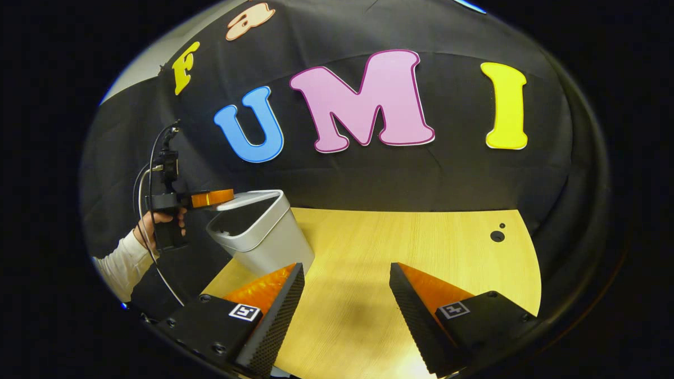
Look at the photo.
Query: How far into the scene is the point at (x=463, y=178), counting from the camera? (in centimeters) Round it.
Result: 46
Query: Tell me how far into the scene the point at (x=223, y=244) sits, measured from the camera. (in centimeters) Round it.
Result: 42
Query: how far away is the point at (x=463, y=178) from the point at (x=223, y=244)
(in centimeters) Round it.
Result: 76
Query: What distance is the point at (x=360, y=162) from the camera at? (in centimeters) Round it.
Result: 56
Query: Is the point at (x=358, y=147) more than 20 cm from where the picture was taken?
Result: yes
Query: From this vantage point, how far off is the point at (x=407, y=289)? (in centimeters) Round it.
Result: 9
